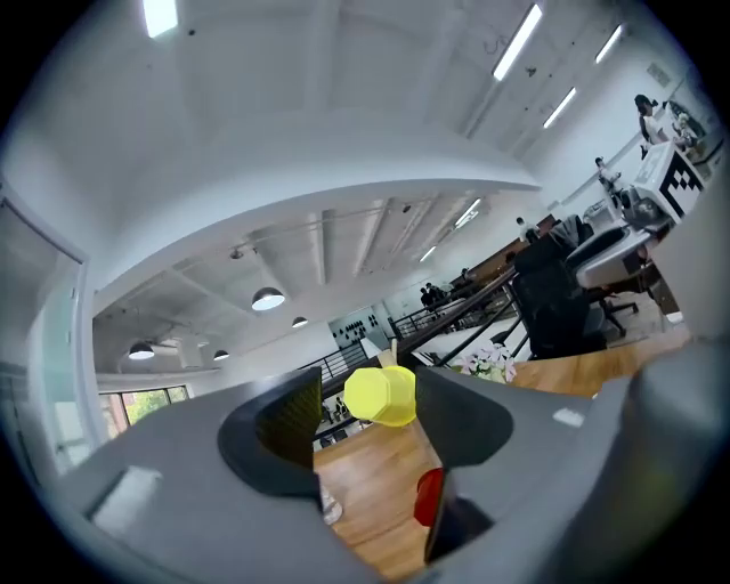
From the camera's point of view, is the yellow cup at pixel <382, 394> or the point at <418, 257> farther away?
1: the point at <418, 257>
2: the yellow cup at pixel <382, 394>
1
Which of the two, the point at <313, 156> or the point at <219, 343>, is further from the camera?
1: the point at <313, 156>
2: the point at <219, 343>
2
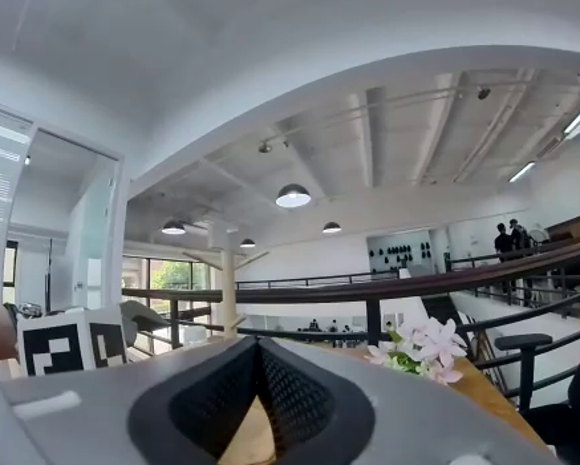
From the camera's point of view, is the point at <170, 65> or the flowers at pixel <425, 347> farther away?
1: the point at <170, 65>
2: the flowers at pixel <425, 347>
1
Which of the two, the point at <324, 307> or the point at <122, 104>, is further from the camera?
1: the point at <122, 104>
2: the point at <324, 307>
2
